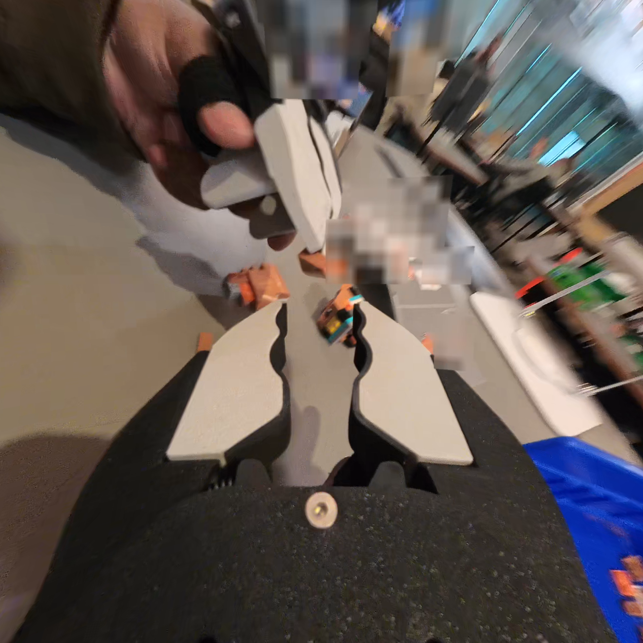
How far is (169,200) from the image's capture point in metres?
0.24

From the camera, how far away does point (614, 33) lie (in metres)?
4.09

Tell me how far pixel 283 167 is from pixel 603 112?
716.1 centimetres

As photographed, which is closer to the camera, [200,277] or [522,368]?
[200,277]

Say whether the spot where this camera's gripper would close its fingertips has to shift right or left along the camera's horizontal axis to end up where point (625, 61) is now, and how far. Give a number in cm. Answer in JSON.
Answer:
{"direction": "right", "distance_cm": 469.6}

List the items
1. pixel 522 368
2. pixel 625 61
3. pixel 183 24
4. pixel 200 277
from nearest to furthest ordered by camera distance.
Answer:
1. pixel 183 24
2. pixel 200 277
3. pixel 522 368
4. pixel 625 61

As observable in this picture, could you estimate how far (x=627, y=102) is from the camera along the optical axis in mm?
4299

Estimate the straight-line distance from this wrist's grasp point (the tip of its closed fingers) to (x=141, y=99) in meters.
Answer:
0.16

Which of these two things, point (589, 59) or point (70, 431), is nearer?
point (70, 431)

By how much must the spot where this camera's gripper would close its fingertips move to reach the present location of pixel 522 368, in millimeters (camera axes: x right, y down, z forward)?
(282, 74, 233)

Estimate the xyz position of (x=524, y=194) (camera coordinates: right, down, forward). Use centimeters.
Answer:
(238.1, -149.0, 316.2)

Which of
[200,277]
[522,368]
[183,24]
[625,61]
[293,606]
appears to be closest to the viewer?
[293,606]

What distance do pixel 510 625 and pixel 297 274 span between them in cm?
24.8

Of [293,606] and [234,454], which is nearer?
[293,606]

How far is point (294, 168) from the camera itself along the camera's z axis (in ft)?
0.35

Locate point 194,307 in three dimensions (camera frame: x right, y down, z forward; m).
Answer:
(-0.090, -0.010, 0.191)

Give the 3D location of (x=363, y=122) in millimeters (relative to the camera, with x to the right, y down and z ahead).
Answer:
(325, -1530, 2069)

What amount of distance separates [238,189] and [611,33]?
7.38 metres

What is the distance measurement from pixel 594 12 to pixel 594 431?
716.9 cm

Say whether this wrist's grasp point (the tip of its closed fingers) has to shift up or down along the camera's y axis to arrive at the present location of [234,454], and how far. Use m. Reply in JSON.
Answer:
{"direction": "down", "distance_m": 0.040}

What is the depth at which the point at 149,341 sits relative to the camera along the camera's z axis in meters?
0.16

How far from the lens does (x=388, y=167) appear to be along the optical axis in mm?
611

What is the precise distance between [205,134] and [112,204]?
13.6 cm

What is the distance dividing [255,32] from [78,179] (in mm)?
189

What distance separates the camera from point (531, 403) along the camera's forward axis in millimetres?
343

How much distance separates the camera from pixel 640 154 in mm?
4303

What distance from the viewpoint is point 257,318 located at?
111 mm
